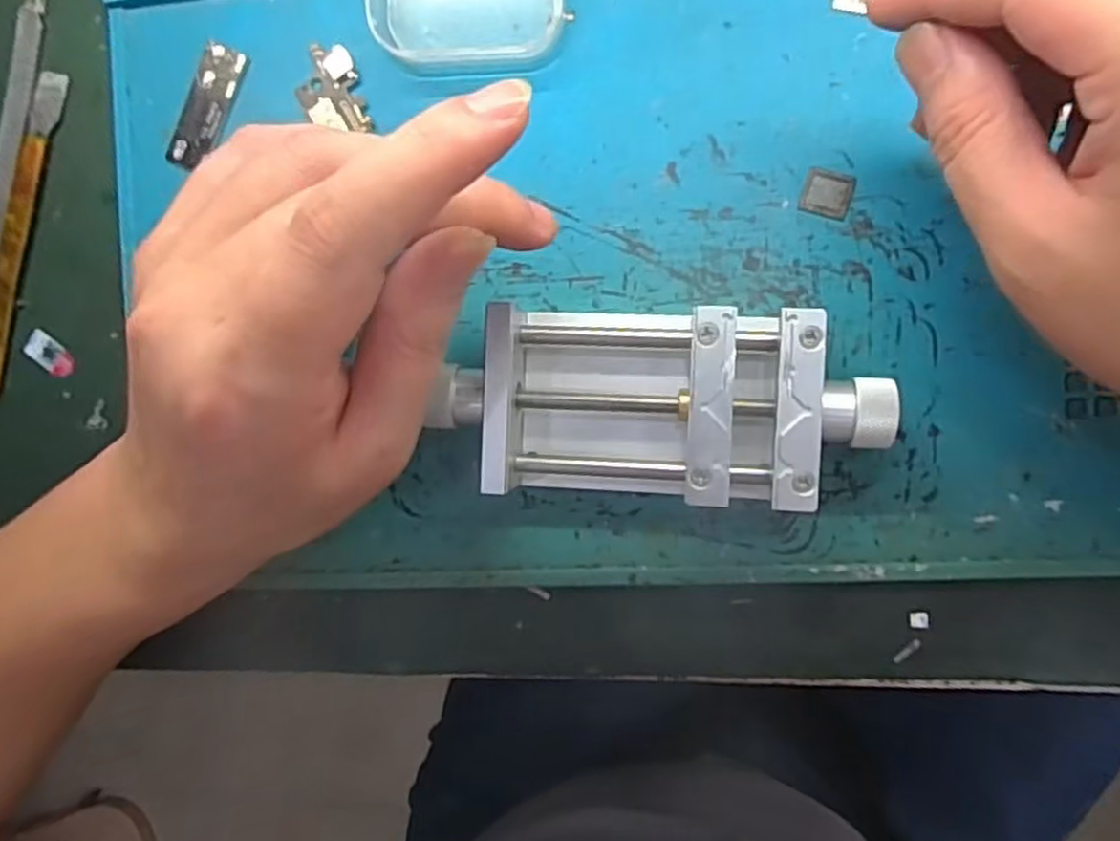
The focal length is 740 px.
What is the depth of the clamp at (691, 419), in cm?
22.4
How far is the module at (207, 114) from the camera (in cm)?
25.4
